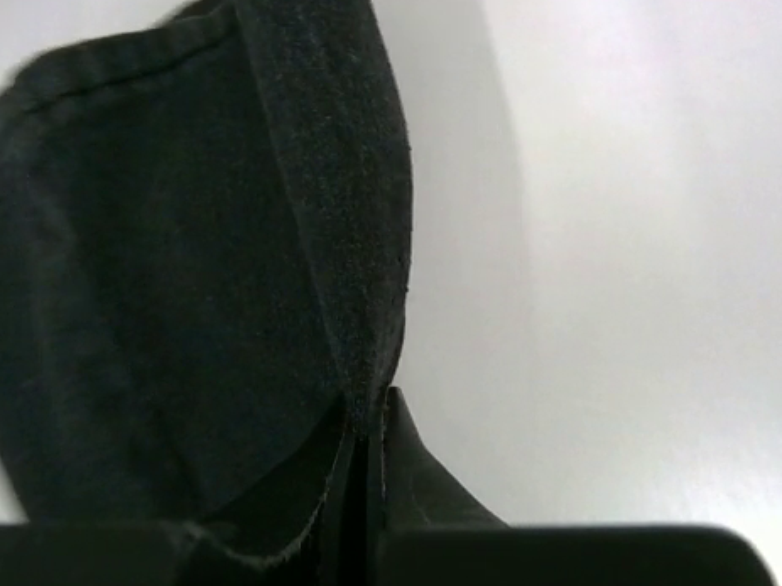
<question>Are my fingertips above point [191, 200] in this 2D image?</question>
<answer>no</answer>
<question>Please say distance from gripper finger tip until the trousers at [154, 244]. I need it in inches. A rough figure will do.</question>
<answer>4</answer>
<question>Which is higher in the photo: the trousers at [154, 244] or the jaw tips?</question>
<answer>the trousers at [154, 244]</answer>
